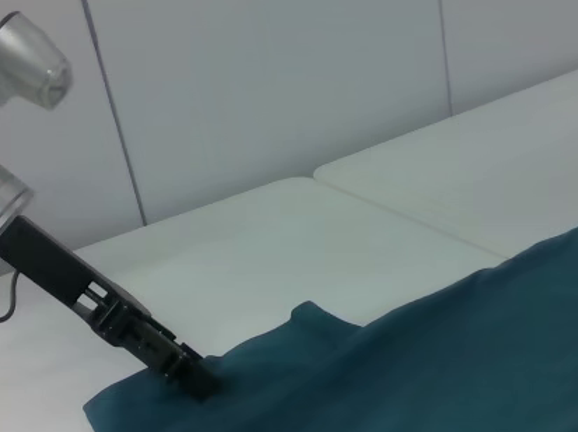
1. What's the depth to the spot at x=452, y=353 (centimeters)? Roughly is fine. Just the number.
53
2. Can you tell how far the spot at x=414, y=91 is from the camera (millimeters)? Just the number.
989
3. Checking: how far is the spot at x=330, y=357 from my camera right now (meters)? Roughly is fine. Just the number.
0.54
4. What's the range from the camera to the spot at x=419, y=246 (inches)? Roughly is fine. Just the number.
27
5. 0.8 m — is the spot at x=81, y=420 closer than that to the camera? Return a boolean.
true
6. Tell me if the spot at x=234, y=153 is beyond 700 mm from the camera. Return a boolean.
true
